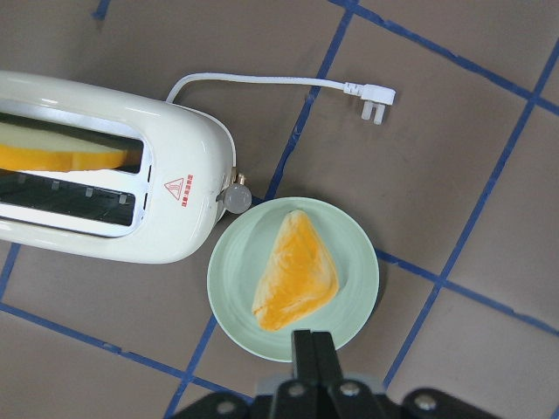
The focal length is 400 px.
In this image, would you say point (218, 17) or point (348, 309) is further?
point (348, 309)

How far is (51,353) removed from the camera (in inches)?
19.31

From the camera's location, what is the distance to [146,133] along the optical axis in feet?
0.985

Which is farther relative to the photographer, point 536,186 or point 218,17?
point 536,186

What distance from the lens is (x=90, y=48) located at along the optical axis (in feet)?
1.424

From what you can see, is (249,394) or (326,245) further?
(249,394)

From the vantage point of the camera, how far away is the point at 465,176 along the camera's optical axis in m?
0.480

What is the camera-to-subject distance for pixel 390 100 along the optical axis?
44.0 centimetres

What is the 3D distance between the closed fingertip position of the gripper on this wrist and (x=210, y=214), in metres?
0.184

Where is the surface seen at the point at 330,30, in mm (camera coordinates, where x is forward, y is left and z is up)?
(444, -51, 194)

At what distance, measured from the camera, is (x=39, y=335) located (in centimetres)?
48.6

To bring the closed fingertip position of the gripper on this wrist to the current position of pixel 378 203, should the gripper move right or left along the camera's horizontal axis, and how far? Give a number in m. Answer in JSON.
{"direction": "right", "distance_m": 0.101}

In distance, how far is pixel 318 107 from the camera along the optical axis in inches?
18.02

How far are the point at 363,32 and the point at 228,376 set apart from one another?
441mm

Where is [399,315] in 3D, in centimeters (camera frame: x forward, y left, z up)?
(50.5, -14.4, -13.6)

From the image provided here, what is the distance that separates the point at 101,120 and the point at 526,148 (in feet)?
1.503

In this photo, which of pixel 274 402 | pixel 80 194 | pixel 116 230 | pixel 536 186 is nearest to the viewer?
pixel 274 402

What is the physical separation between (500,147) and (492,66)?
0.093 meters

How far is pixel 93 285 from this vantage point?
1.572 feet

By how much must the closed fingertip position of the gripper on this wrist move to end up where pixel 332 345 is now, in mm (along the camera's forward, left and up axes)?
(-15, -6, 11)

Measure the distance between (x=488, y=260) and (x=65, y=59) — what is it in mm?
542

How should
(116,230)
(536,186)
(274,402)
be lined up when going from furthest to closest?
(536,186)
(116,230)
(274,402)

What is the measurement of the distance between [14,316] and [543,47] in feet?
2.280

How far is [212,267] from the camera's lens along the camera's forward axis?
1.506 ft

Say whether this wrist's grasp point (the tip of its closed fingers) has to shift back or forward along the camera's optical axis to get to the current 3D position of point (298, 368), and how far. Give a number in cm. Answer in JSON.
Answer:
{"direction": "back", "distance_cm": 3.1}

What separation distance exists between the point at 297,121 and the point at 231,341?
27.9 centimetres

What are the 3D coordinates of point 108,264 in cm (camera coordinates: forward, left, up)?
(47.6, 20.7, -6.9)
